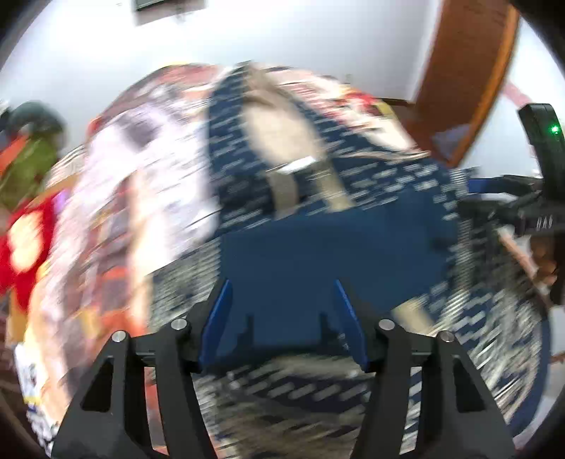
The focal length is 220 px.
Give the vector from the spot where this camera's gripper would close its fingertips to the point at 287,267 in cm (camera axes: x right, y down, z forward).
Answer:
(0.4, 0.3, 7.4)

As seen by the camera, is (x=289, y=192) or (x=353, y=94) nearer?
(x=289, y=192)

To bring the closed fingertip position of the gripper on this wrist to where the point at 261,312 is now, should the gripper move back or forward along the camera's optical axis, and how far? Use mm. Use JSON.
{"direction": "forward", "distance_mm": 54}

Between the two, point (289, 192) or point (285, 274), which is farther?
point (289, 192)

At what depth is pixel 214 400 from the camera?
138mm

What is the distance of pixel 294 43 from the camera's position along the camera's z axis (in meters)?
1.060

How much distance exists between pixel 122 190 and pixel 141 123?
0.224 metres

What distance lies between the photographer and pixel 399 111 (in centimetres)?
166.5

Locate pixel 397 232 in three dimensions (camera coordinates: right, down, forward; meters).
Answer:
(0.125, 0.005, 0.215)

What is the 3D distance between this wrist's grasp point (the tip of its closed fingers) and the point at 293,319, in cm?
6.7

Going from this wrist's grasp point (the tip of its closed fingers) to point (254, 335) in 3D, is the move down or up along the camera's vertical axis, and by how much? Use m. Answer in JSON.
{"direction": "down", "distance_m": 0.060}

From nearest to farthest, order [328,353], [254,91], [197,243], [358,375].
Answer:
[358,375]
[328,353]
[197,243]
[254,91]

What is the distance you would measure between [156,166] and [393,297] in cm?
36.4

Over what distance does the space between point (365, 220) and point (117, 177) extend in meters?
0.447

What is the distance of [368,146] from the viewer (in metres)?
0.280

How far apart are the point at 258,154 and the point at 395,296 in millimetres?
225

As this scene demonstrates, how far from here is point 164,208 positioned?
0.290 meters

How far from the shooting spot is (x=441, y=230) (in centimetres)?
20.7

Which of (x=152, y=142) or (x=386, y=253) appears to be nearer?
(x=386, y=253)

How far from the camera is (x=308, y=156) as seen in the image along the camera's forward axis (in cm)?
27.5

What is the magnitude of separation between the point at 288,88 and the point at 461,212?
0.418 meters

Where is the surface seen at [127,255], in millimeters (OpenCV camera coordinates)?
(-228, 41, 255)

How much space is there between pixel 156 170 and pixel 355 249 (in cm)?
30.8

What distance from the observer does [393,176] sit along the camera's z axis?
25.5cm

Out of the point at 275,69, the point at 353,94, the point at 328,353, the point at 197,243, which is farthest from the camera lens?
the point at 275,69

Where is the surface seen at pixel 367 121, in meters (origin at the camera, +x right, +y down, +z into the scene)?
(0.183, -0.231, 0.405)

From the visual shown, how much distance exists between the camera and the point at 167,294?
21.6 cm
